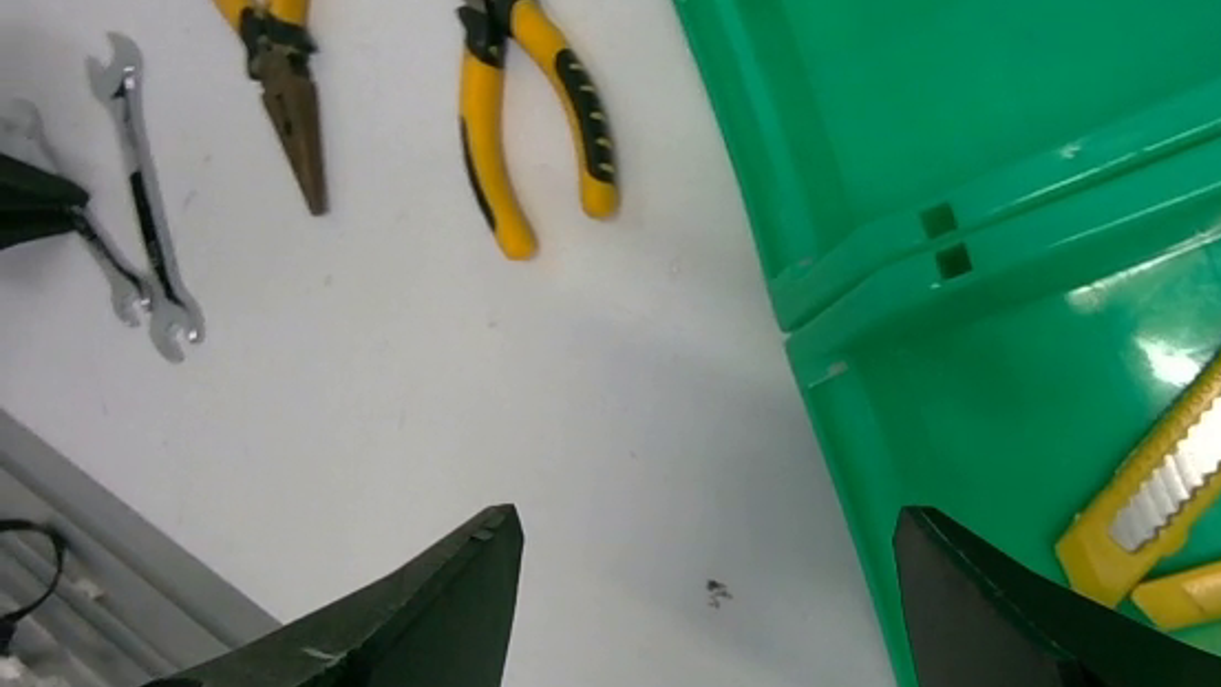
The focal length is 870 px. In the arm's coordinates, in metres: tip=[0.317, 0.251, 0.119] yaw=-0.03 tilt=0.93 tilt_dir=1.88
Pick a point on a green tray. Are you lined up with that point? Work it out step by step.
Green tray: at (884, 166)
Spot straight below the gripper: (846, 482)
Gap right in the picture ≈ 0.003 m
Gap up in the picture ≈ 0.092 m
Picture right, in the arm's axes = (cos(yaw), sin(yaw)) = (cos(-0.03), sin(-0.03)) = (1.000, -0.030)
Picture up, in the arm's axes = (-sin(yaw), cos(yaw)) = (0.030, 1.000)
Move = gap right × picture right + gap up × picture up = 0.003 × (1.000, -0.030) + 0.092 × (0.030, 1.000) = (0.006, 0.092) m
Goal = tip + move = (0.317, 0.251) + (0.006, 0.092) = (0.323, 0.343) m
Distance to move = √(0.006² + 0.092²) = 0.092 m
Lined up (within 0.02 m)? 0.092 ≥ 0.02, so no
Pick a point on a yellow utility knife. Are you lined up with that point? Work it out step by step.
Yellow utility knife: at (1217, 434)
Spot straight below the gripper: (846, 482)
Gap right in the picture ≈ 0.091 m
Gap up in the picture ≈ 0.012 m
Picture right, in the arm's axes = (cos(yaw), sin(yaw)) = (cos(-0.03), sin(-0.03)) = (1.000, -0.030)
Picture up, in the arm's axes = (-sin(yaw), cos(yaw)) = (0.030, 1.000)
Move = gap right × picture right + gap up × picture up = 0.091 × (1.000, -0.030) + 0.012 × (0.030, 1.000) = (0.091, 0.009) m
Goal = tip + move = (0.317, 0.251) + (0.091, 0.009) = (0.408, 0.260) m
Distance to move = √(0.091² + 0.009²) = 0.091 m
Lined up (within 0.02 m)? 0.091 ≥ 0.02, so no
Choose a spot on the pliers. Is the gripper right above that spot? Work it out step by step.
Pliers: at (268, 29)
Spot straight below the gripper: (846, 482)
Gap right in the picture ≈ -0.244 m
Gap up in the picture ≈ 0.176 m
Picture right, in the arm's axes = (cos(yaw), sin(yaw)) = (cos(-0.03), sin(-0.03)) = (1.000, -0.030)
Picture up, in the arm's axes = (-sin(yaw), cos(yaw)) = (0.030, 1.000)
Move = gap right × picture right + gap up × picture up = -0.244 × (1.000, -0.030) + 0.176 × (0.030, 1.000) = (-0.239, 0.183) m
Goal = tip + move = (0.317, 0.251) + (-0.239, 0.183) = (0.078, 0.434) m
Distance to move = √((-0.239)² + 0.183²) = 0.301 m
Lined up (within 0.02 m)? 0.301 ≥ 0.02, so no
